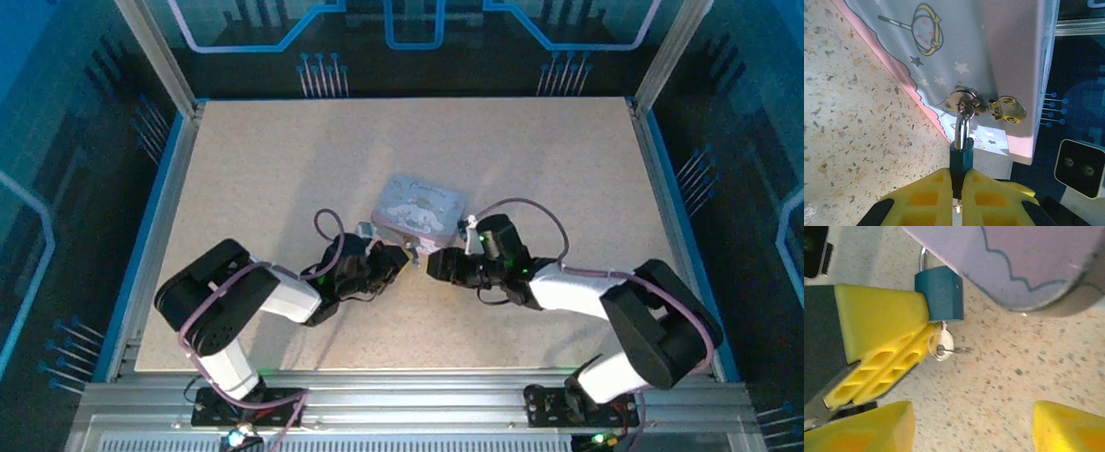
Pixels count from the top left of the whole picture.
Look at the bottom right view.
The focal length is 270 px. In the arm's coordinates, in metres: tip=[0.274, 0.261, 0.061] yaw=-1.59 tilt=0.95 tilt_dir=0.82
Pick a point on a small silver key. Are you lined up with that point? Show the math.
Small silver key: at (942, 346)
Where the gripper would land if lowered vertically: (1052, 394)
Gap right in the picture ≈ -0.028 m
Gap up in the picture ≈ 0.022 m
Picture right, in the arm's axes = (cos(yaw), sin(yaw)) = (cos(-1.59), sin(-1.59)) = (-0.019, -1.000)
Picture up, in the arm's axes = (-sin(yaw), cos(yaw)) = (1.000, -0.019)
Move = gap right × picture right + gap up × picture up = -0.028 × (-0.019, -1.000) + 0.022 × (1.000, -0.019) = (0.023, 0.028) m
New position = tip + move = (0.274, 0.261) + (0.023, 0.028) = (0.297, 0.289) m
Length of the move = √(0.023² + 0.028²) = 0.036 m
Lined up (within 0.02 m)? 0.036 ≥ 0.02, so no
